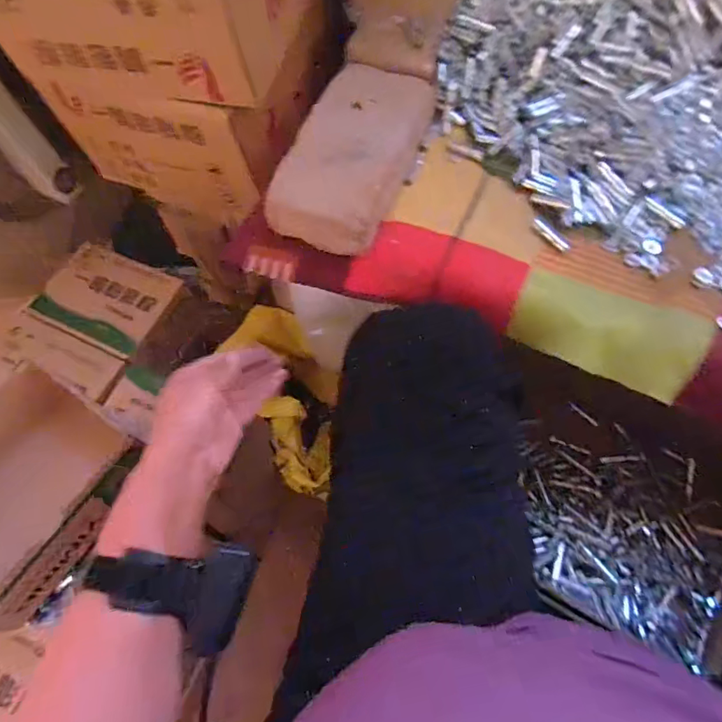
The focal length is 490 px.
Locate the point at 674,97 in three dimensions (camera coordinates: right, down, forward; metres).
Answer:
(0.336, -0.282, 0.528)

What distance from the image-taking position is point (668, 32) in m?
0.572

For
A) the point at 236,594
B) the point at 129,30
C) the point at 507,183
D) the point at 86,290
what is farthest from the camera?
the point at 86,290

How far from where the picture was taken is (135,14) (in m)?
0.443

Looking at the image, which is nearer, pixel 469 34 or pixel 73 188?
pixel 469 34

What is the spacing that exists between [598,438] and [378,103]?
51.6 centimetres

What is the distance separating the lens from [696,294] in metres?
0.465

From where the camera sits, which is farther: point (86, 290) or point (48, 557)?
point (86, 290)

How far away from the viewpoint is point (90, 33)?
0.471 meters

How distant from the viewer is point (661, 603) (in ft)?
1.907

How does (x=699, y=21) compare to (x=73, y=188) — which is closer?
(x=699, y=21)

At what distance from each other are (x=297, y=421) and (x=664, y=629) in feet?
1.674

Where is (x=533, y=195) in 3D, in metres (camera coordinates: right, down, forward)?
(0.188, -0.180, 0.538)

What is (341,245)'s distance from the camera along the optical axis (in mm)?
488

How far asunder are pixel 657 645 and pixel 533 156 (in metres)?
0.575

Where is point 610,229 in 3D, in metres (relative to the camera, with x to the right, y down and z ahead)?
(0.258, -0.137, 0.512)

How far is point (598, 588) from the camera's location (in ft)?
1.886

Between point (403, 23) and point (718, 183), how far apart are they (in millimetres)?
395

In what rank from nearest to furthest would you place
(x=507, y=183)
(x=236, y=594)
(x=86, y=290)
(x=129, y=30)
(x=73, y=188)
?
(x=236, y=594), (x=129, y=30), (x=507, y=183), (x=86, y=290), (x=73, y=188)

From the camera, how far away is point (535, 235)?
51.4cm

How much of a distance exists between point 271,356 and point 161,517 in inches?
7.30

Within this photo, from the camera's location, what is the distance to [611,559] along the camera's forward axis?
58.3 centimetres

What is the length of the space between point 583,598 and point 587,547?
0.184ft
